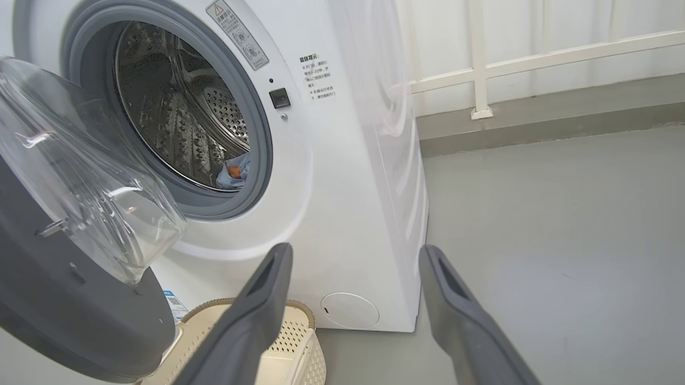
So is the white railing seen at (581, 51) further from the camera than 80 inches, would you say? Yes or no? -> No.
So how far away from us is point (587, 98) in this picture? -> 35.3 inches.
Work out which of point (261, 124) and point (548, 111) is closer to the camera. -> Point (261, 124).
What's nearer the camera in this picture, point (496, 185) or point (631, 204)? -> Point (631, 204).
